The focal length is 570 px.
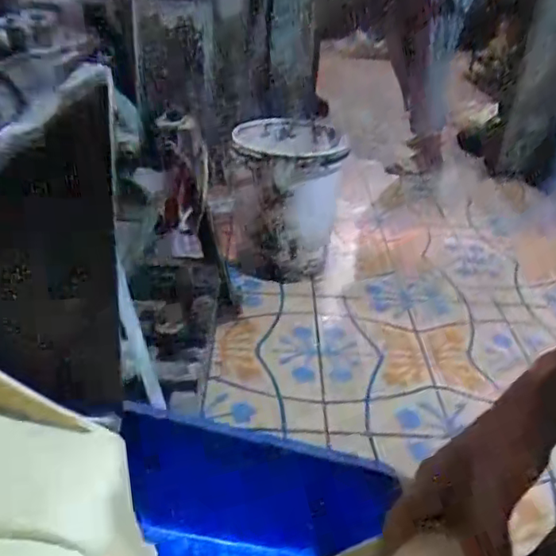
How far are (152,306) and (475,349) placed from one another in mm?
763

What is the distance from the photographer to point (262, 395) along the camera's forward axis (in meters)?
1.193

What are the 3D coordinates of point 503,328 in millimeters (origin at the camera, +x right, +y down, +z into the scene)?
(563, 126, 1426)

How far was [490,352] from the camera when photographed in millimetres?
1371

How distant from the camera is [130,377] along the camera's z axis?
2.229ft

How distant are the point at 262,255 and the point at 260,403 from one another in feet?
1.462

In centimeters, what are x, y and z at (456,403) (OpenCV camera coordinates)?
(35.8, 25.1, 114.9)

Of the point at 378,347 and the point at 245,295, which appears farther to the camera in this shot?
the point at 245,295

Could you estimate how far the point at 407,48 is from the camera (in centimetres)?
226.7

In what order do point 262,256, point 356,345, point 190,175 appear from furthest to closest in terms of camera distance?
point 262,256 → point 356,345 → point 190,175

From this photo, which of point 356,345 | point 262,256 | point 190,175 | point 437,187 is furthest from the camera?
point 437,187

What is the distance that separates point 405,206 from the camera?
2059 millimetres

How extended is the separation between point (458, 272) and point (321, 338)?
1.928 ft

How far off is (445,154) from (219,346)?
172.3 cm

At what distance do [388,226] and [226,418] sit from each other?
3.385ft

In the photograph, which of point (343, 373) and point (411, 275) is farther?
point (411, 275)

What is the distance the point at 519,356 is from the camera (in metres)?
1.377

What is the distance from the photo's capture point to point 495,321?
1.443 metres

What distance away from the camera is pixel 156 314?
1.198 metres

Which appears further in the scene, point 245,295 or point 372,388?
point 245,295

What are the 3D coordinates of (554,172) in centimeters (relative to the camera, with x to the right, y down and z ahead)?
(98.7, -37.5, 204.2)

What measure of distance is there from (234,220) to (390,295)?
0.481m

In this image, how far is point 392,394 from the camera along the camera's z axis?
1220mm
